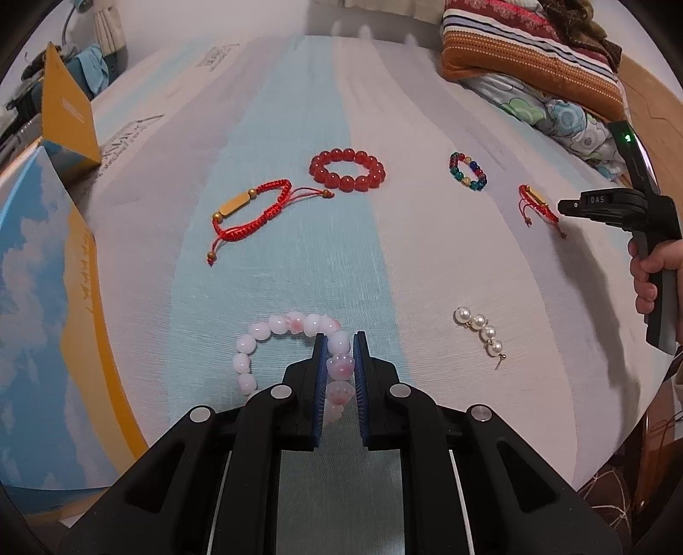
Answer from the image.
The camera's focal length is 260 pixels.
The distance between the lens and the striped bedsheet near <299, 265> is 17.6 centimetres.
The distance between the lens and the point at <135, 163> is 23.5 centimetres.
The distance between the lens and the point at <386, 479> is 11.4 centimetres.
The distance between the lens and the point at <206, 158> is 23.8 centimetres.
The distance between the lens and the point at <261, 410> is 6.6 centimetres.
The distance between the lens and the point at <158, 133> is 28.1 centimetres.
